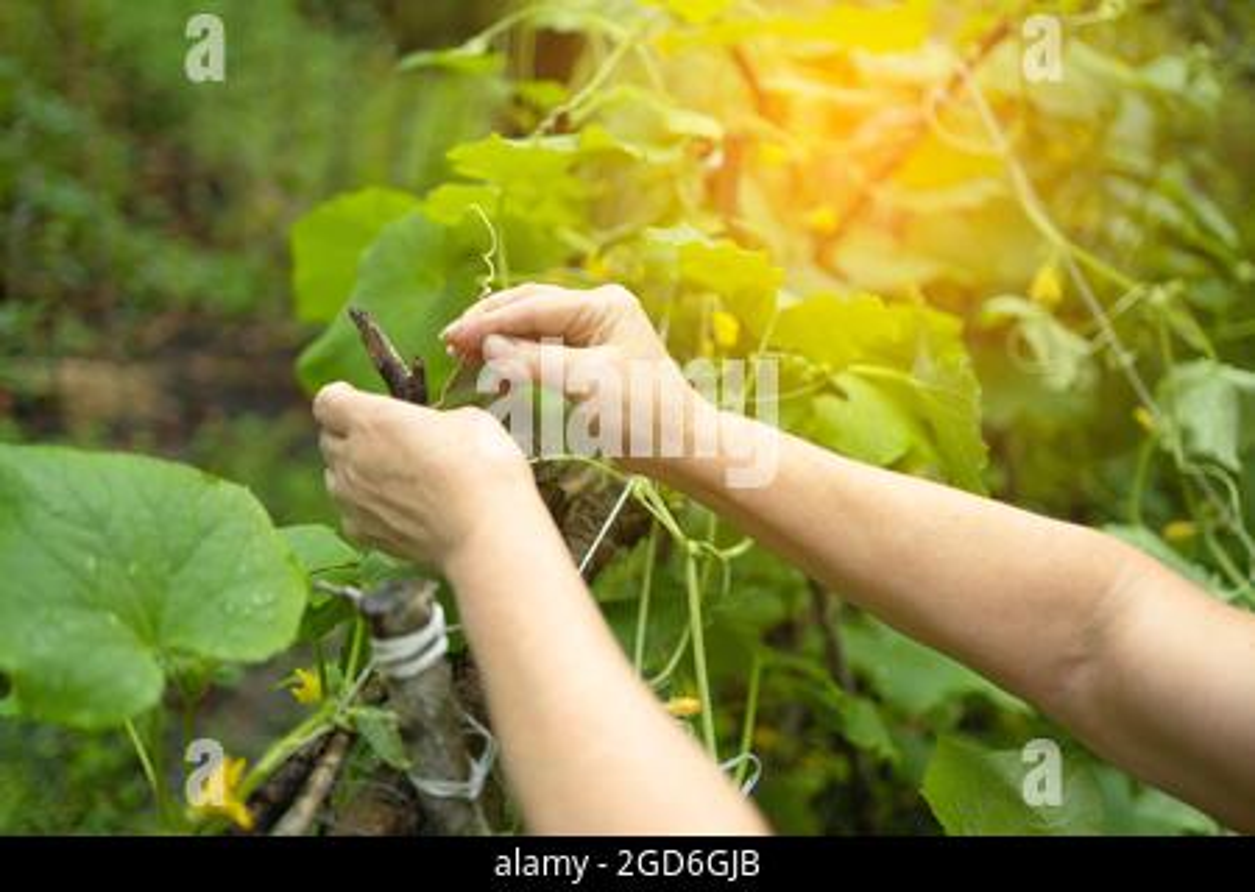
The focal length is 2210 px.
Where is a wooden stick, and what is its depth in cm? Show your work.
Location: (391, 360)
Edge pixels: (350, 308), (425, 402)
Apparent span = √((425 − 350)² + (402 − 308)²) = 120 px
Real span ≈ 6.5 cm
Depth = focal length × real span ÷ apparent span = 2210 × 6.5 ÷ 120 = 119.7 cm
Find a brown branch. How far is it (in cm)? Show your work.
Location: (425, 706)
Edge pixels: (394, 581), (461, 834)
Apparent span = √((461 − 394)² + (834 − 581)²) = 262 px
Real span ≈ 12.9 cm
Depth = focal length × real span ÷ apparent span = 2210 × 12.9 ÷ 262 = 108.8 cm
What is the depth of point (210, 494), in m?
1.115
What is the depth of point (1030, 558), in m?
1.227
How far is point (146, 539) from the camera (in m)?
1.098
